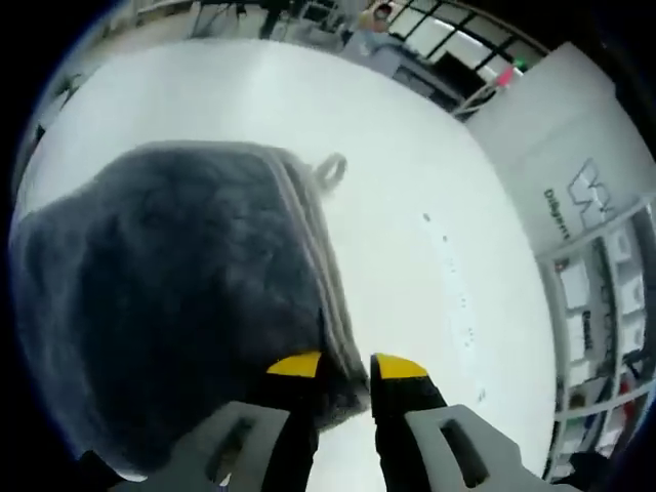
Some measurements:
Between point (482, 100) and point (475, 198), the nearer to the camera turns out to be point (475, 198).
The camera's distance to point (468, 345) comes out to 0.20 meters.
A string stretched from point (468, 345) to point (513, 177) would measure 2.57 meters.
